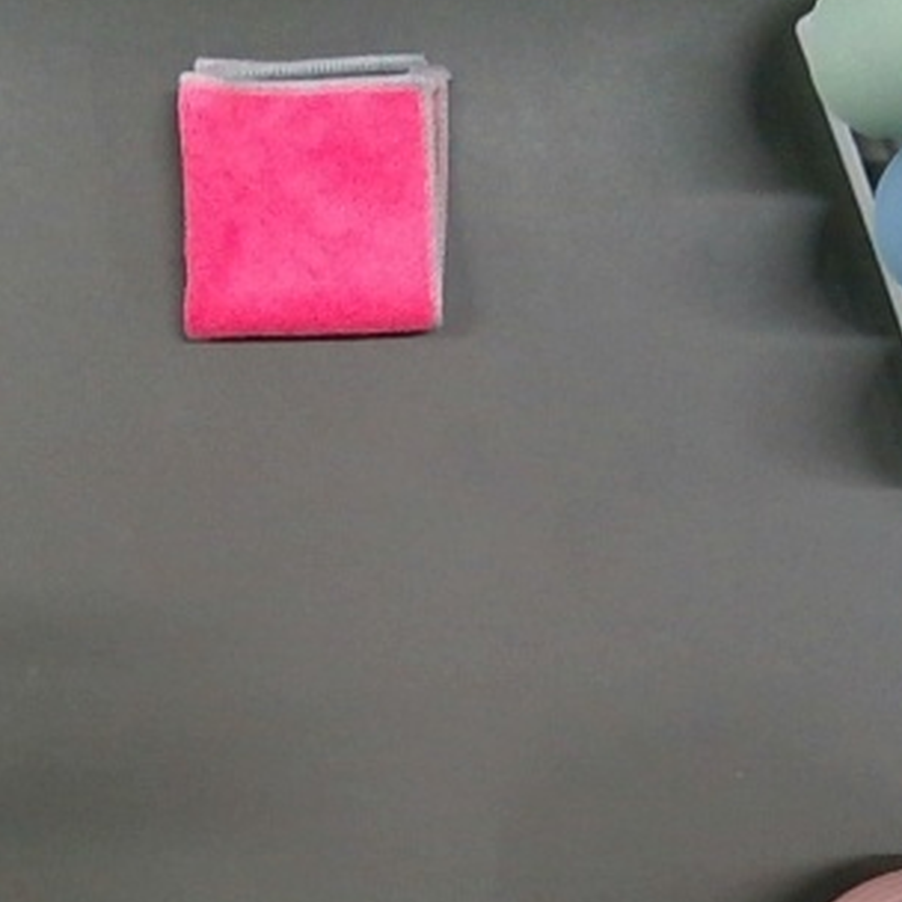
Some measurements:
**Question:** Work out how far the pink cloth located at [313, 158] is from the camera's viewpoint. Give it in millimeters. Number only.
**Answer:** 515

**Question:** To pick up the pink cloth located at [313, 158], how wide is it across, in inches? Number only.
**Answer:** 4.6

